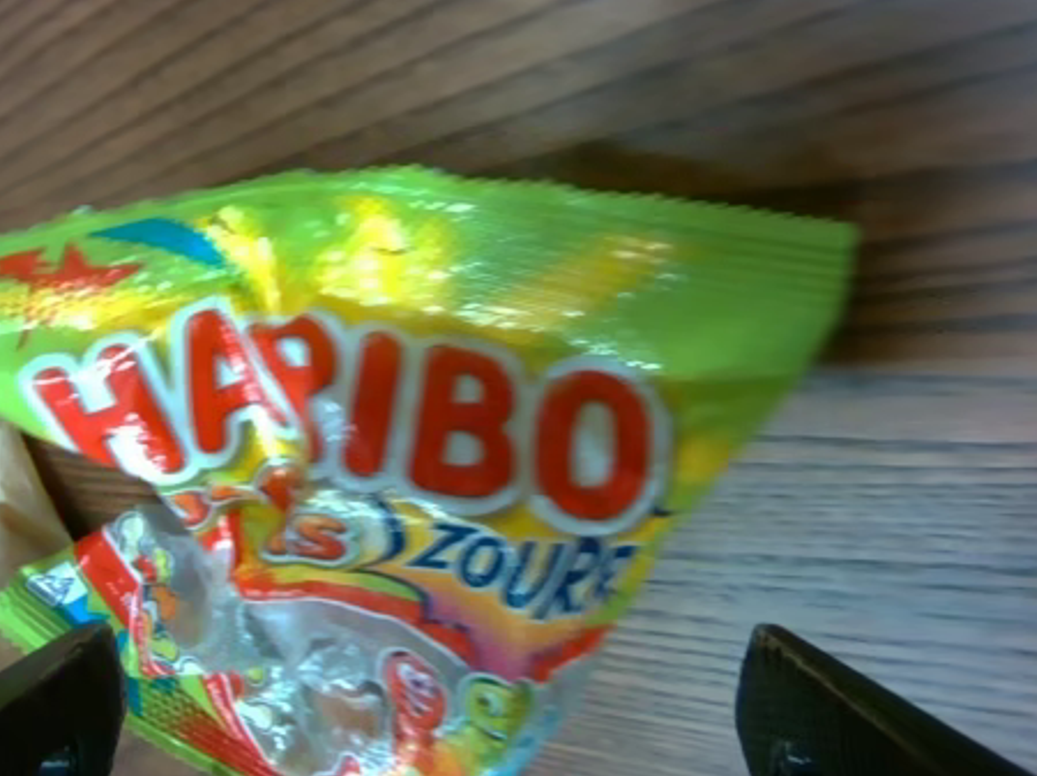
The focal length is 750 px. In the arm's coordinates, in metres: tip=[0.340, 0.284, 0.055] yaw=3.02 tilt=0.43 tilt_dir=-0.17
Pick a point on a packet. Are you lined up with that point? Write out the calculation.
Packet: pixel (429, 374)
Going straight down, the gripper lands at: (494, 557)
Gap right in the image ≈ -0.011 m
Gap up in the image ≈ 0.029 m
Image right, in the arm's axes = (cos(yaw), sin(yaw)) = (cos(3.02), sin(3.02)) = (-0.993, 0.121)
Image up, in the arm's axes = (-sin(yaw), cos(yaw)) = (-0.121, -0.993)
Move = gap right × image right + gap up × image up = -0.011 × (-0.993, 0.121) + 0.029 × (-0.121, -0.993) = (0.007, -0.030) m
Target = tip + move = (0.340, 0.284) + (0.007, -0.030) = (0.347, 0.254) m
Distance to move = √(0.007² + (-0.030)²) = 0.031 m
Lined up (within 0.02 m)? 0.031 ≥ 0.02, so no
